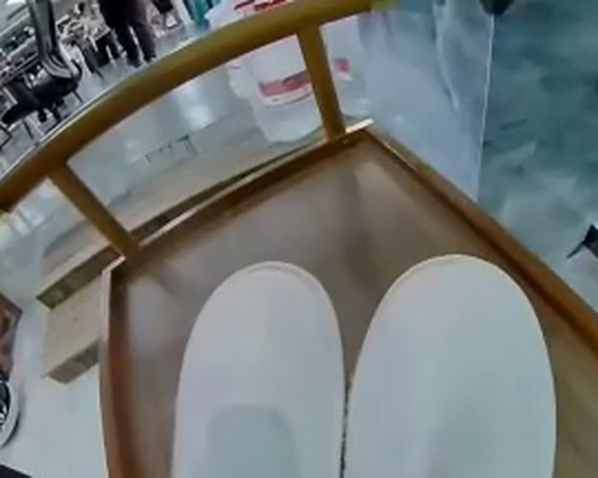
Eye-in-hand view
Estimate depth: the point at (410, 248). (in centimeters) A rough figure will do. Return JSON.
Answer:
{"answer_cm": 23}
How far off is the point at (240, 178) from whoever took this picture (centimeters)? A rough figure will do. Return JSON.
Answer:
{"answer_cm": 145}
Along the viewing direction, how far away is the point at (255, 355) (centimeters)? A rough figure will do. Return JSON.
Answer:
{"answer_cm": 20}
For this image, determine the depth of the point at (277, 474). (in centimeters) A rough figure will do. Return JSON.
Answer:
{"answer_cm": 15}
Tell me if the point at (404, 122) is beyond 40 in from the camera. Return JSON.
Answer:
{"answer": false}
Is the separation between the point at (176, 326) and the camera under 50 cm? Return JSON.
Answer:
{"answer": true}
